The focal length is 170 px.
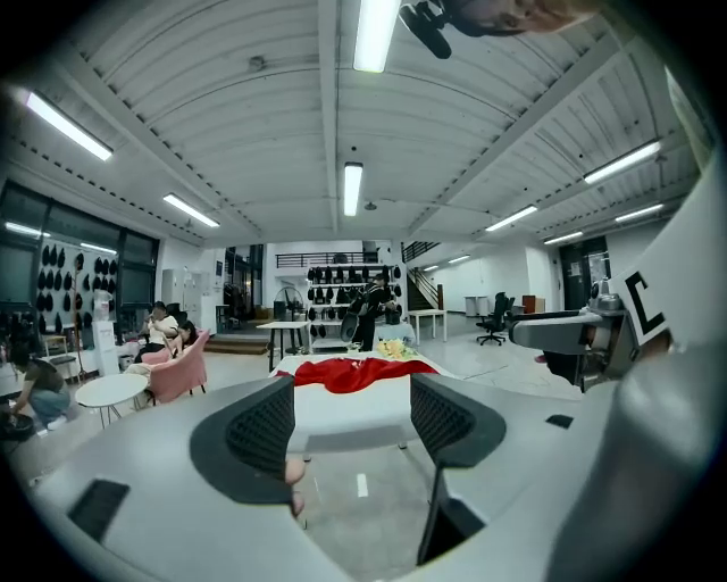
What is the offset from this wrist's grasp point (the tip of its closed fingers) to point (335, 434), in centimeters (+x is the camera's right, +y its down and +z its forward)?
(-6.8, 31.6, 25.1)

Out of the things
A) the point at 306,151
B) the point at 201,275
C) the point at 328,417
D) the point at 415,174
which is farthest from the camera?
the point at 201,275

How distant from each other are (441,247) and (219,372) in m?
6.283

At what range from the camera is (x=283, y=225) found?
3.648 m

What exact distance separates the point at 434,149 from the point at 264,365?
414.0 centimetres

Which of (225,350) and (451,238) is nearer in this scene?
(225,350)

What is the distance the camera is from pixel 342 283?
358.3cm

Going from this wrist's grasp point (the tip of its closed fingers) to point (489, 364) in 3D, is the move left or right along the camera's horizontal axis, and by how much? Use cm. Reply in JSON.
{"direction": "right", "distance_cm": 207.8}

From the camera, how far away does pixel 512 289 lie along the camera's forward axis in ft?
13.268

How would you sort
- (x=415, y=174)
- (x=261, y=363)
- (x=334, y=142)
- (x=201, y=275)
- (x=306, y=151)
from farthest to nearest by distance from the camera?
(x=201, y=275) → (x=261, y=363) → (x=415, y=174) → (x=306, y=151) → (x=334, y=142)

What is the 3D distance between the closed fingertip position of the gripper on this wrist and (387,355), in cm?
89.4

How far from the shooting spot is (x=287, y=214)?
3158 mm

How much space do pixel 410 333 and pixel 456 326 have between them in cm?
309.0

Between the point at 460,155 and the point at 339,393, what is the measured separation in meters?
2.786

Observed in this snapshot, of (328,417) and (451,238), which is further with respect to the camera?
(451,238)

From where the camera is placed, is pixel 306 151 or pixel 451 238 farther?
pixel 451 238

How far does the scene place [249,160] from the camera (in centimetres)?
162.3

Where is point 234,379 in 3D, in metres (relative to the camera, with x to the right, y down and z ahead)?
(-1.851, 1.311, 2.048)

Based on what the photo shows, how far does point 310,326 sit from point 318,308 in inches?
16.66

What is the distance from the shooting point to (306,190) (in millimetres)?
2443

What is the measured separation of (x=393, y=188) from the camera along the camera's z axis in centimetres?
252.9

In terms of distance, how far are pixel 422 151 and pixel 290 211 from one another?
2559 mm

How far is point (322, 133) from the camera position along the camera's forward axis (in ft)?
4.661

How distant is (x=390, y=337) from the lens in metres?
2.712

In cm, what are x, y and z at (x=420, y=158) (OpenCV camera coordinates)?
(80.8, -173.9, 184.2)

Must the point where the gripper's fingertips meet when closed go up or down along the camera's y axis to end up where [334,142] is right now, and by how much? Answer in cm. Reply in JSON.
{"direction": "up", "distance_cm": 154.0}

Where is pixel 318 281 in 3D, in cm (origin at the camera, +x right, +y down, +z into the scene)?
(-85.6, -20.6, 354.9)
